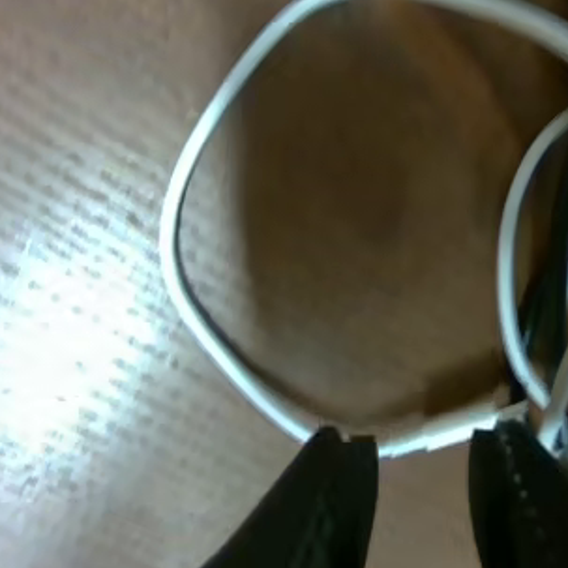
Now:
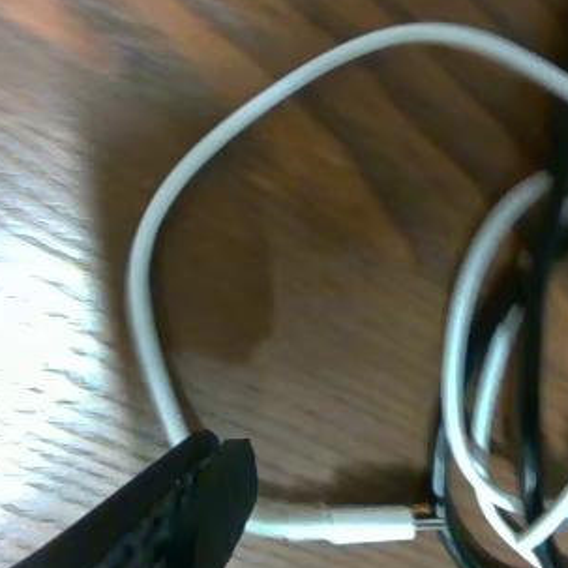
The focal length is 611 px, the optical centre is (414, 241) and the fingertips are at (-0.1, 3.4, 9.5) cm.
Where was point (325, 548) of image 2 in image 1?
[422, 455]
